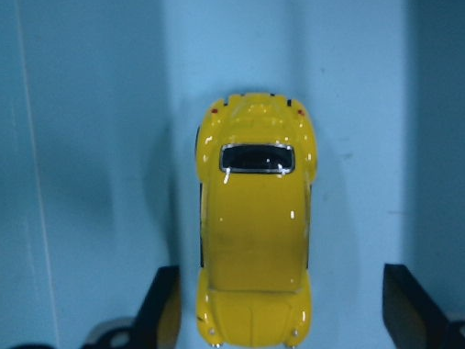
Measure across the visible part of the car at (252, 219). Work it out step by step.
Real size ≈ 3.9 cm
Edges: (200, 219), (309, 219)
Size in pixels = 309 - 200 = 109 px
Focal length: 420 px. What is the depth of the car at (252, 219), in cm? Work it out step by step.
Distance = focal length * real size / size in pixels = 420 * 3.9 / 109 = 15.0 cm
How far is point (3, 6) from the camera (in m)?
0.169
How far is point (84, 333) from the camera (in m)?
0.191
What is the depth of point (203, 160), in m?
0.155
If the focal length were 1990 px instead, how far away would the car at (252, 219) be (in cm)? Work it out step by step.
Distance = focal length * real size / size in pixels = 1990 * 3.9 / 109 = 71.2 cm
